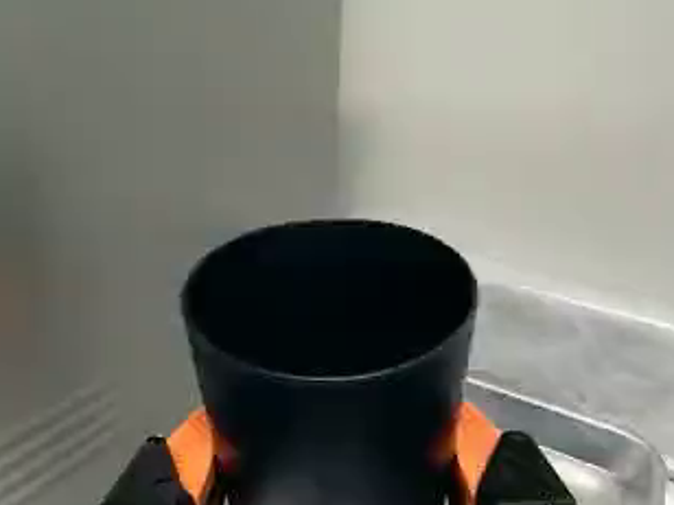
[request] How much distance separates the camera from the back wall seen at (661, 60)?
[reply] 309 millimetres.
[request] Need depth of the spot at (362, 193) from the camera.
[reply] 436 millimetres.
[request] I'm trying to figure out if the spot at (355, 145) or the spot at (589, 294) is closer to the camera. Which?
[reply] The spot at (589, 294).
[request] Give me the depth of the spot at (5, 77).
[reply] 174 millimetres.
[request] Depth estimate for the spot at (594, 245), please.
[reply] 352 millimetres.
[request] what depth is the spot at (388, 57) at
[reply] 392 millimetres.
